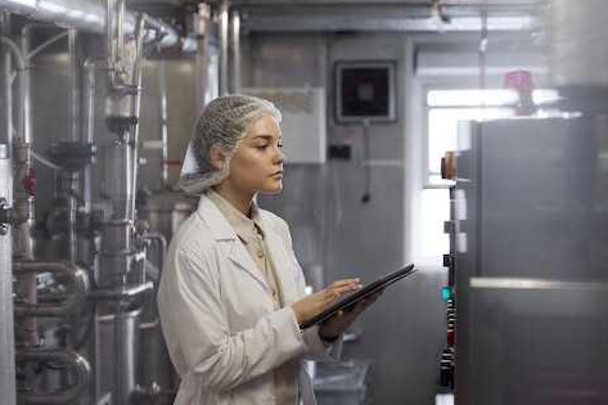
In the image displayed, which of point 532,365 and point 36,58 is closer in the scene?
point 532,365

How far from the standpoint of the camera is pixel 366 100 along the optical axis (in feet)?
19.2

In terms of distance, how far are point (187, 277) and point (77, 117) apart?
9.25 ft

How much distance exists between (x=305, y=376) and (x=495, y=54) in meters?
3.75

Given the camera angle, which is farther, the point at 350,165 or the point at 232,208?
the point at 350,165

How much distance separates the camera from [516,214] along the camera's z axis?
152 centimetres

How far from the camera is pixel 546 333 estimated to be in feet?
4.89

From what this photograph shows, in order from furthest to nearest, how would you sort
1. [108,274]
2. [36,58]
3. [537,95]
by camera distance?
[36,58], [108,274], [537,95]

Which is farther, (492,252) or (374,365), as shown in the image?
(374,365)

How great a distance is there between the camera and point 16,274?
383 centimetres

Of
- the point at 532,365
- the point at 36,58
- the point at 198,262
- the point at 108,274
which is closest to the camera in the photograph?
the point at 532,365

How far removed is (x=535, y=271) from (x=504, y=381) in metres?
0.17

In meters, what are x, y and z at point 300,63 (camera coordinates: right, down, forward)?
(-0.02, -0.84, 5.95)

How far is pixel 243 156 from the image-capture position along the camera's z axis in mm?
2414

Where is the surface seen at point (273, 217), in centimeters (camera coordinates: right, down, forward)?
(-8, 4, 265)

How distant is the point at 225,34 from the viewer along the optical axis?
15.0 ft

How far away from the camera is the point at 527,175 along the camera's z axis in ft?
4.92

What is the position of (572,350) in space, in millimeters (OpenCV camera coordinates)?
(410, 226, 1494)

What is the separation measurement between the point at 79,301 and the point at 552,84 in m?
2.77

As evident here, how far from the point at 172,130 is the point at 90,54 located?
789 mm

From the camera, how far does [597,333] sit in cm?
150

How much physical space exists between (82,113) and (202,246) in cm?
283

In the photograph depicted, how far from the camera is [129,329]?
4.42 m
